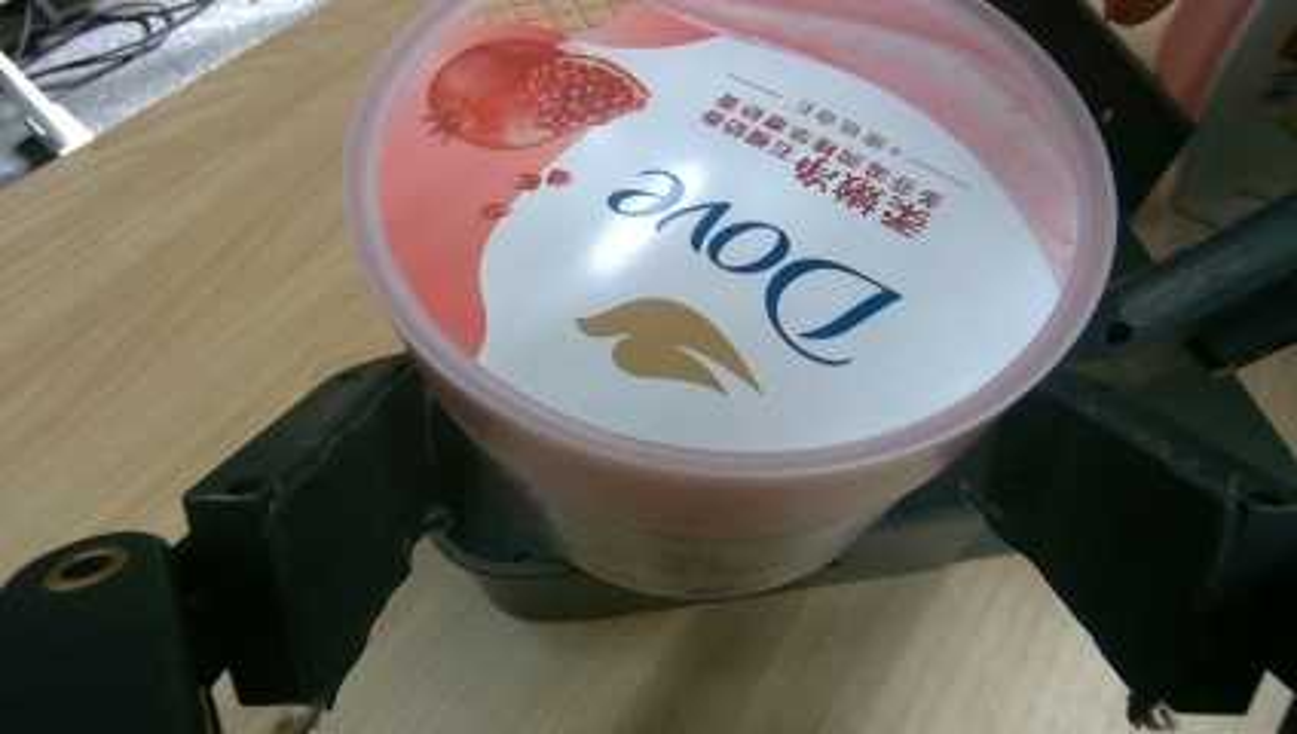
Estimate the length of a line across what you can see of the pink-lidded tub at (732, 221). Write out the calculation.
Real span ~ 7.2 cm
Opposite edges: (383, 299), (1096, 299)
Span in the image = 1096 - 383 = 713 px
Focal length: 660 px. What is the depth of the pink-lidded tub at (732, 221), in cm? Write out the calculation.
Depth = focal length * real span / span in the image = 660 * 7.2 / 713 = 6.7 cm
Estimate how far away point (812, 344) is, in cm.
6.4
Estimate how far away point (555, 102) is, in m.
0.08
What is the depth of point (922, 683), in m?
0.15
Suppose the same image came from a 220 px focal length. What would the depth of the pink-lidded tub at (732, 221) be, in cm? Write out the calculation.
Depth = focal length * real span / span in the image = 220 * 7.2 / 713 = 2.2 cm
